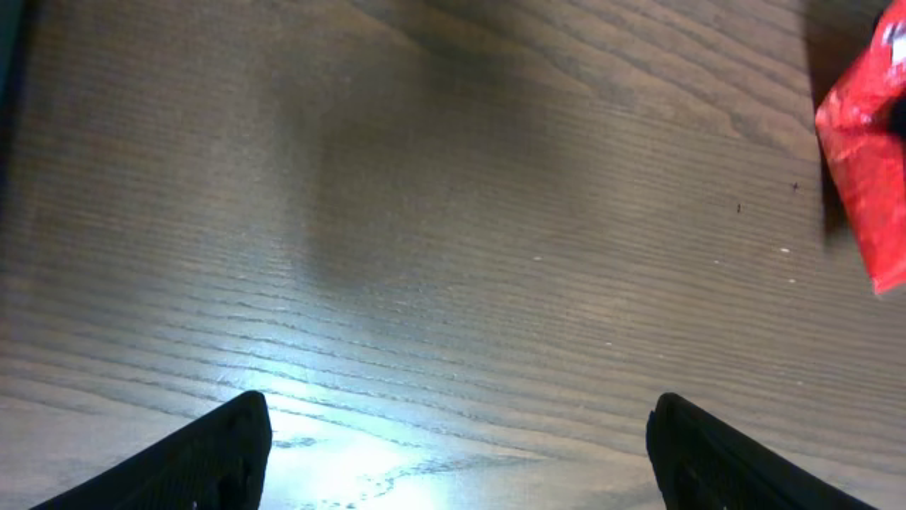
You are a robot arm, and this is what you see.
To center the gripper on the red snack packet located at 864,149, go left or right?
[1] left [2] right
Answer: 2
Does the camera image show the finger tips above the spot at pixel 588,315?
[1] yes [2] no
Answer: 2
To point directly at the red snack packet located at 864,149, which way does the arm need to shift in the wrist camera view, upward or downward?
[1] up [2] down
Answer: 1
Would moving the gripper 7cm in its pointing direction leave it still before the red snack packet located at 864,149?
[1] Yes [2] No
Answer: 1
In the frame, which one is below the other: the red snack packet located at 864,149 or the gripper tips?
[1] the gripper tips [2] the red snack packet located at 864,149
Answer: 1
